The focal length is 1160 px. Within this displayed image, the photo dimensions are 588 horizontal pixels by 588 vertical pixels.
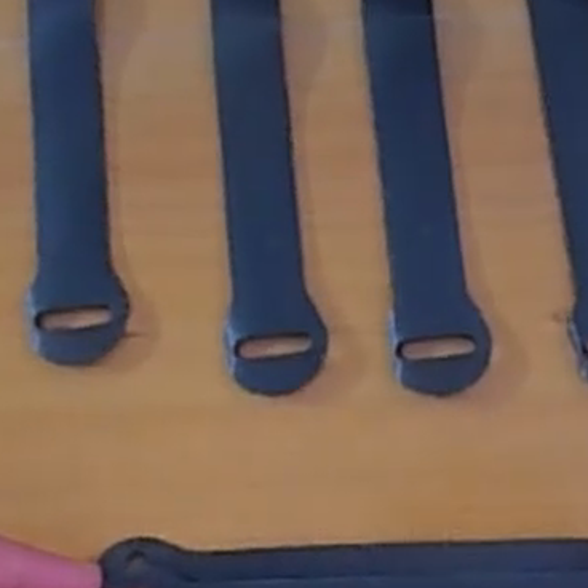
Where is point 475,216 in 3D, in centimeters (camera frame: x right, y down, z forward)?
(4.8, -2.1, 30.7)

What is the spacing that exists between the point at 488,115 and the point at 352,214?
4.7 cm

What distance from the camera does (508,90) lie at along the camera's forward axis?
31.6 cm

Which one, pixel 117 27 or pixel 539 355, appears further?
pixel 117 27

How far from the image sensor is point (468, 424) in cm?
29.4

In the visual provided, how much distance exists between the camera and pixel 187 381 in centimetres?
30.6

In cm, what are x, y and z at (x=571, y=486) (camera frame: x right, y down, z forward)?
(6.9, 4.8, 28.7)

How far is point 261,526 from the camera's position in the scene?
0.973ft

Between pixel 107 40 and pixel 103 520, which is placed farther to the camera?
pixel 107 40

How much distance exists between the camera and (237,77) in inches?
12.83

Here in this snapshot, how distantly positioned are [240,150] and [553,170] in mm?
86

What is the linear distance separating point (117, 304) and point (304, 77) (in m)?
0.081

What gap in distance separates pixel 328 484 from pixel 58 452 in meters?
0.071

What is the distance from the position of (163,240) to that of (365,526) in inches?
3.66

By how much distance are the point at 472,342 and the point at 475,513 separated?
4.3 centimetres

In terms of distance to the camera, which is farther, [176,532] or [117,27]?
[117,27]

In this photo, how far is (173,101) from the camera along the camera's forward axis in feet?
1.072

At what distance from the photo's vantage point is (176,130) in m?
0.324

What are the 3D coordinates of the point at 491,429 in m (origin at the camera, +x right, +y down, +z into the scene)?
(0.050, 0.034, 0.293)

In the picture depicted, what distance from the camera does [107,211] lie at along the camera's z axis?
321 mm

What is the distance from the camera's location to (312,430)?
300 mm
